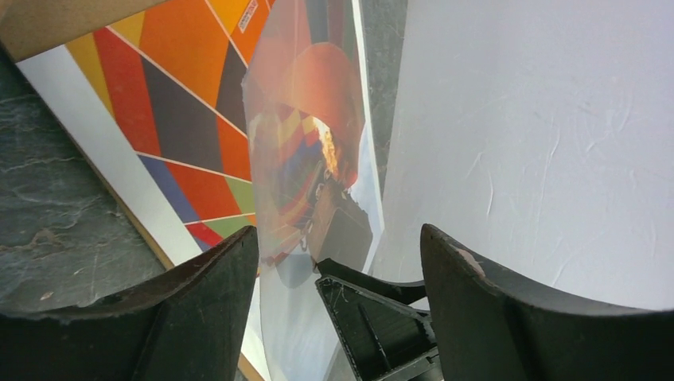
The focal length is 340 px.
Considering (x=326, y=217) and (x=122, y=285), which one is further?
(x=326, y=217)

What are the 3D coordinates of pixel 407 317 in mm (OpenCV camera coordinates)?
(51, 93, 250)

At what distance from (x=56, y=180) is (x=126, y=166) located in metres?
0.024

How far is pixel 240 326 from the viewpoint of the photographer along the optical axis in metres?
0.120

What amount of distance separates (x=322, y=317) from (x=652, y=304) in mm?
449

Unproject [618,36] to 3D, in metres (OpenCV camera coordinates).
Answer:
(0.398, -0.217, 0.476)

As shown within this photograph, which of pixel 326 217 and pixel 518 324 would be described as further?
pixel 326 217

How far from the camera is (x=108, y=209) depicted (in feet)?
0.472

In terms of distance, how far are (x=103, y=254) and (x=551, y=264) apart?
552mm

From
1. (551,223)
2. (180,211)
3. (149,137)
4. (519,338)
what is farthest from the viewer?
(551,223)

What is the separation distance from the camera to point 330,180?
0.344m

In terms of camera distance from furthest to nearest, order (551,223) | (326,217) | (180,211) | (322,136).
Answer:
(551,223)
(326,217)
(322,136)
(180,211)

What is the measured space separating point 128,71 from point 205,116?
4.5 centimetres

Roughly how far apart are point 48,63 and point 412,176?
518mm

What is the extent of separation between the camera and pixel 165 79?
15.6cm

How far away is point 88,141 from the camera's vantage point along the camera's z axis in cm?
12.9

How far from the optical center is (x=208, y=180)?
0.188m

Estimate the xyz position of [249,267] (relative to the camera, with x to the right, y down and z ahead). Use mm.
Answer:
(-33, 29, 132)

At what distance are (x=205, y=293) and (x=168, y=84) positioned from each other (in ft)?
0.360

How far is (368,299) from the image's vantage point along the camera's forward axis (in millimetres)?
253

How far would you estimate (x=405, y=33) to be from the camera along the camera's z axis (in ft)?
1.952

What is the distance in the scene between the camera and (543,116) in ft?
1.671

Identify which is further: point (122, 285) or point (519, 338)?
point (122, 285)
